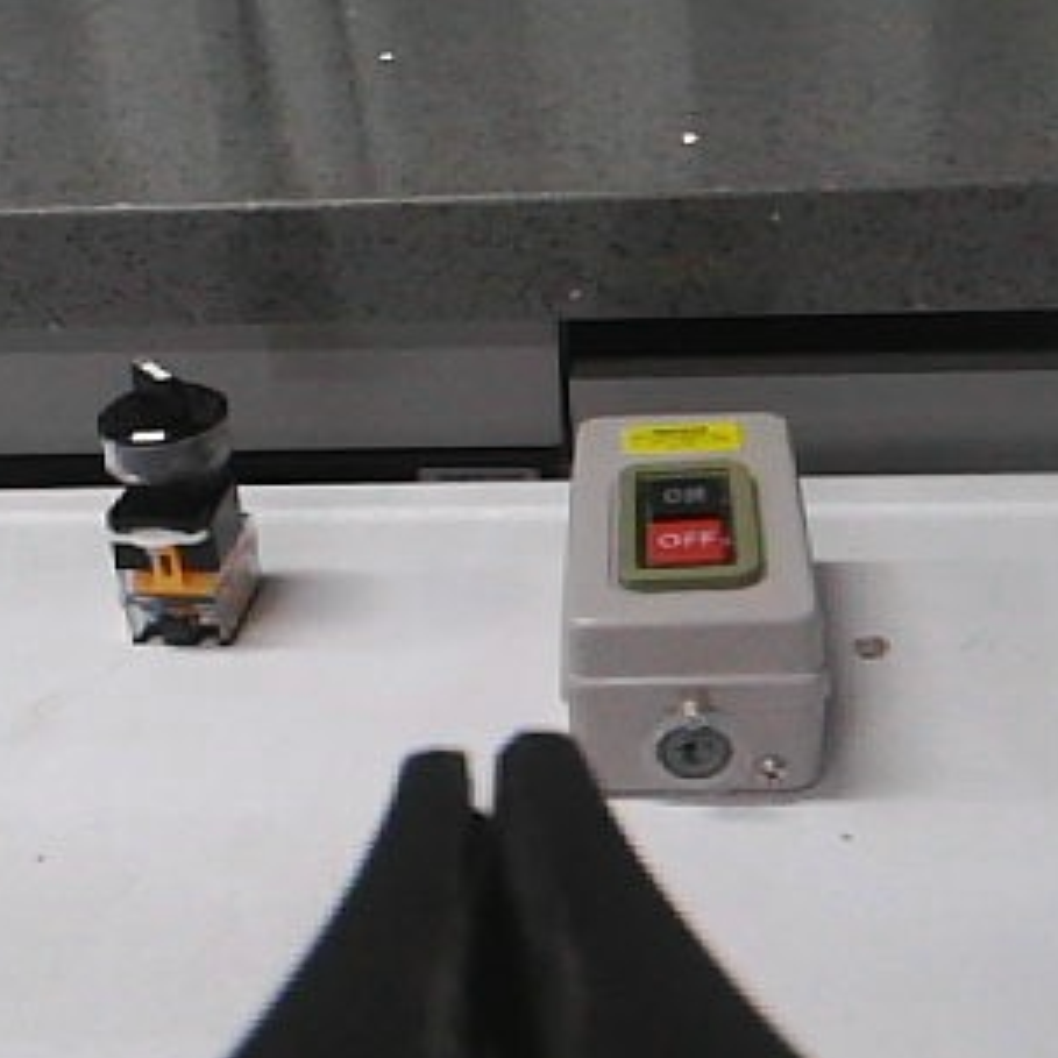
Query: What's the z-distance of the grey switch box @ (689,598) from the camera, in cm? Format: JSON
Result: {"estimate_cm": 37.9}
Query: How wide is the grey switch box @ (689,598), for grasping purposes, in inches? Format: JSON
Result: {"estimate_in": 2.2}
